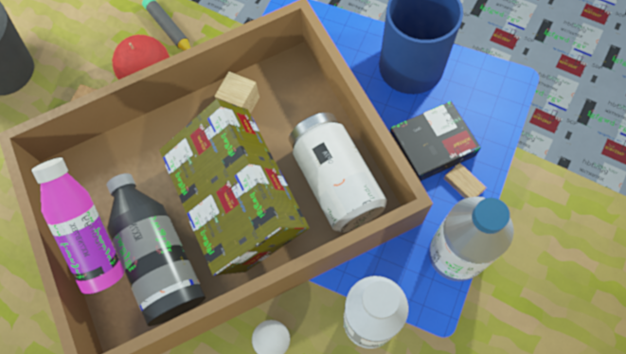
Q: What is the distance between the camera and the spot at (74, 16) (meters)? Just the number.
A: 0.780
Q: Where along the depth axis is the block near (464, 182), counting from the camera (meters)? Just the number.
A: 0.658
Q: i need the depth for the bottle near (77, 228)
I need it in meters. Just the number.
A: 0.540
